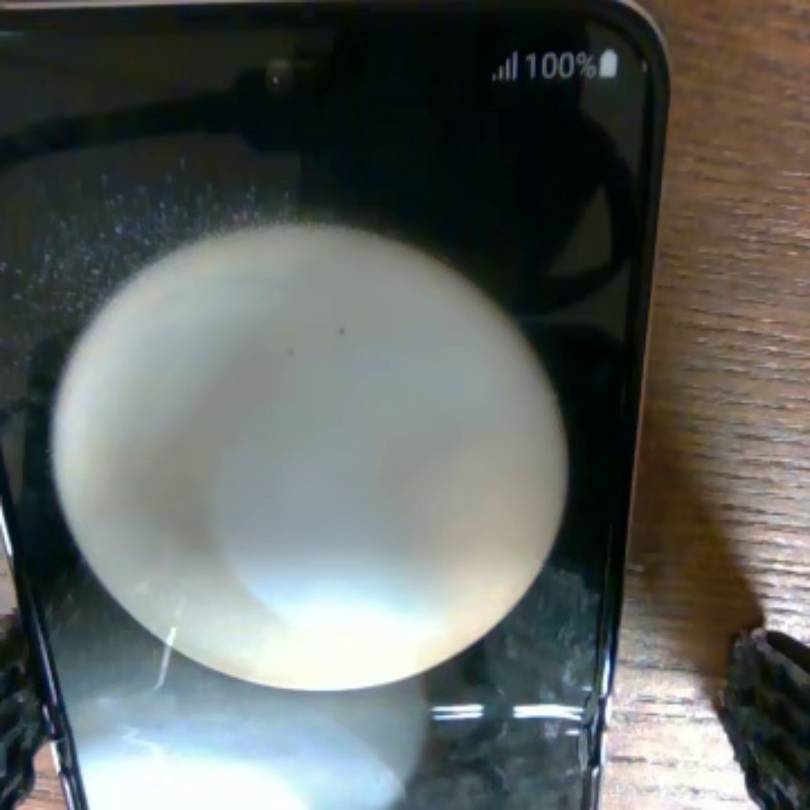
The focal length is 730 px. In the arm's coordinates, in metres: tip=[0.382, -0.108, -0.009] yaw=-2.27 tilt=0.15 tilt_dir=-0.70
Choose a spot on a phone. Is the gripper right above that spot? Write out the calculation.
Phone: pixel (417, 142)
Going straight down, the gripper lands at: (399, 665)
Error right in the image ≈ 0.001 m
Error up in the image ≈ 0.065 m
Image right, in the arm's axes = (cos(yaw), sin(yaw)) = (cos(-2.27), sin(-2.27)) = (-0.644, -0.765)
Image up, in the arm's axes = (-sin(yaw), cos(yaw)) = (0.765, -0.644)
Move = error right · image right + error up · image up = 0.001 · (-0.644, -0.765) + 0.065 · (0.765, -0.644) = (0.049, -0.043) m
New position = tip + move = (0.382, -0.108) + (0.049, -0.043) = (0.431, -0.151) m
Distance to move = √(0.049² + (-0.043)²) = 0.065 m
Lined up (within 0.02 m)? 0.065 ≥ 0.02, so no
